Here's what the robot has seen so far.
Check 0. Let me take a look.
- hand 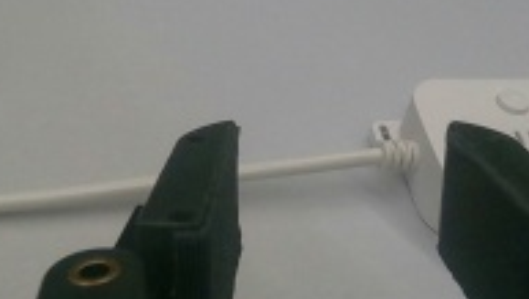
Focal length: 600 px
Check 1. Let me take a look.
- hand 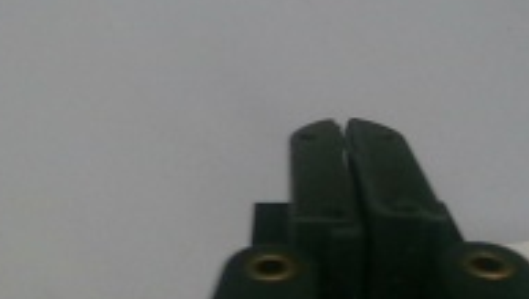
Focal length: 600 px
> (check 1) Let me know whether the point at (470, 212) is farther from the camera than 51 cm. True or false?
false
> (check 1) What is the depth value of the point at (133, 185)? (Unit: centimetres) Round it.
It's about 24 cm away.
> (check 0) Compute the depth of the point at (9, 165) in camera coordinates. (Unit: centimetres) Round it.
I'd estimate 25 cm.
